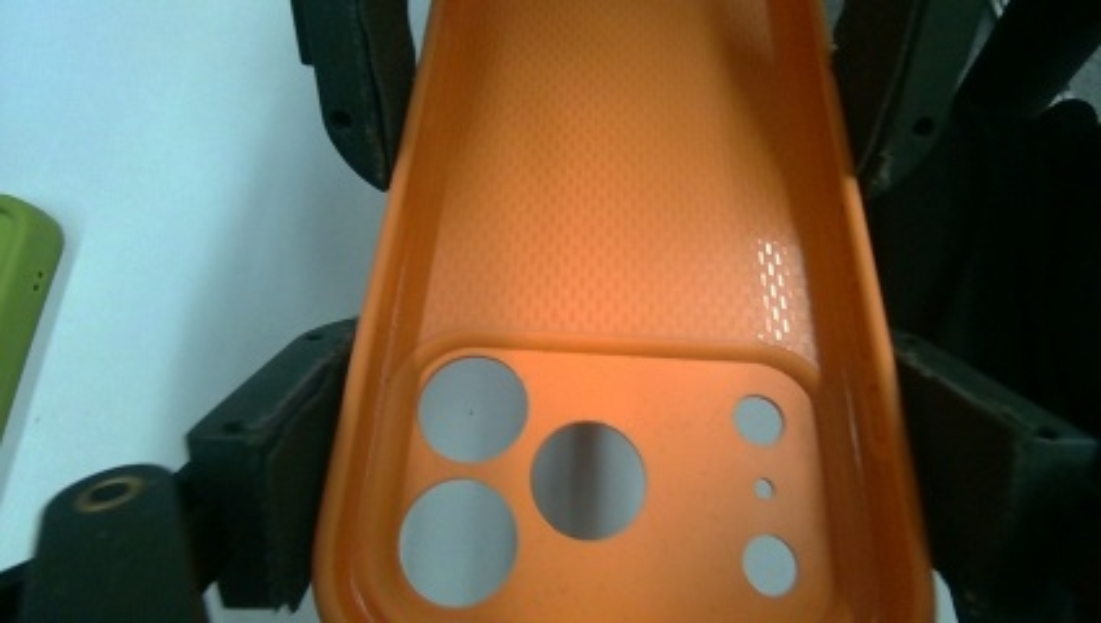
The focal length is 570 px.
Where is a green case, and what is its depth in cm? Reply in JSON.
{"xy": [32, 242], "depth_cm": 17.4}
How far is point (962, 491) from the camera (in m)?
0.061
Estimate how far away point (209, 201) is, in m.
0.193
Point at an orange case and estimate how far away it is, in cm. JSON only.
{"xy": [624, 253], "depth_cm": 8.8}
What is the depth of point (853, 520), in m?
0.071
